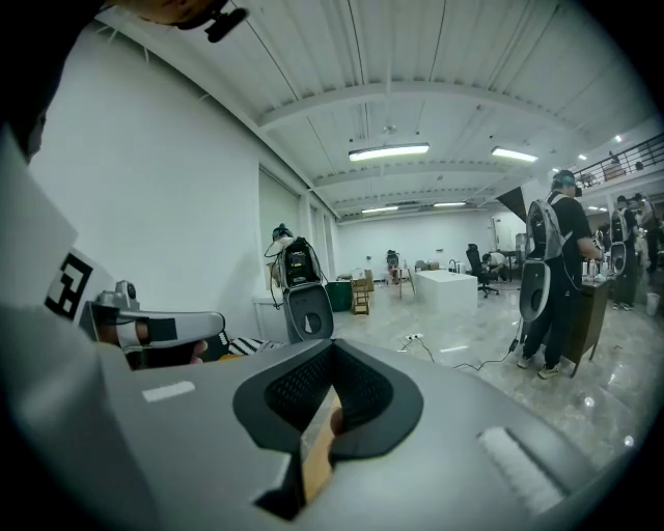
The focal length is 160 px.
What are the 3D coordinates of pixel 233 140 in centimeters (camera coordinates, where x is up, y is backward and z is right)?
(127.5, -123.0, -106.8)

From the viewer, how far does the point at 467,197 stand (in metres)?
3.458

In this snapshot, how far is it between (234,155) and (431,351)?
289.1 cm

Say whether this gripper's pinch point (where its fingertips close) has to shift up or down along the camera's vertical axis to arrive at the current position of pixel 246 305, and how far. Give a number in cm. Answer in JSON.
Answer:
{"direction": "down", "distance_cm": 35.6}

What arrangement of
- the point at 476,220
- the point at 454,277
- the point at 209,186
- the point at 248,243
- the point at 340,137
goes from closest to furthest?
the point at 209,186 < the point at 248,243 < the point at 340,137 < the point at 454,277 < the point at 476,220

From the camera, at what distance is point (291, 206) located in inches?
110.30

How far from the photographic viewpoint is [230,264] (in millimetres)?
1216

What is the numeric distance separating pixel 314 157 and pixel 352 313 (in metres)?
2.872

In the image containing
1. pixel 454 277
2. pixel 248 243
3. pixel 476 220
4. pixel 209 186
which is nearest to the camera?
pixel 209 186

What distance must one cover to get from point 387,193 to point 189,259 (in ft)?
14.549

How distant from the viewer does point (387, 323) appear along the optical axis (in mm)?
2269

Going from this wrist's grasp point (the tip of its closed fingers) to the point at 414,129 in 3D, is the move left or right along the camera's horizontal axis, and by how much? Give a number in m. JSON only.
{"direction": "right", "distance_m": 1.112}

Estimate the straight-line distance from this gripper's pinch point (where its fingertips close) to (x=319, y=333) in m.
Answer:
1.120

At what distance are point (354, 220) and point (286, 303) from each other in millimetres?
3883

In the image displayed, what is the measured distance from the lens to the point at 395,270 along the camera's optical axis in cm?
442.4

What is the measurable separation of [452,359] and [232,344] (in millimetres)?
1913

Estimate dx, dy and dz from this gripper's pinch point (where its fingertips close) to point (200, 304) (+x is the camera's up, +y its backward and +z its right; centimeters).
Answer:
(-24.9, -78.5, -95.0)

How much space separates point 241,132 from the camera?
1.311m

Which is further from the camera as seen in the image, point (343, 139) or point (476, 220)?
point (476, 220)

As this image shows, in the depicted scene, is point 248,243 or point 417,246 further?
point 417,246

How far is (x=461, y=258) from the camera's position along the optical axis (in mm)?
3935

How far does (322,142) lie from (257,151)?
939 millimetres

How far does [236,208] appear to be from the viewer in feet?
4.301

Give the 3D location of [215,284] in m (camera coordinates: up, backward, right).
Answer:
(-0.178, -1.038, -0.934)

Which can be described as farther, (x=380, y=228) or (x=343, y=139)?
(x=380, y=228)

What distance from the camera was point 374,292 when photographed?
4.297m

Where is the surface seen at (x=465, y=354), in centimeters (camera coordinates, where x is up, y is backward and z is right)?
(-91.9, -116.0, 128.6)
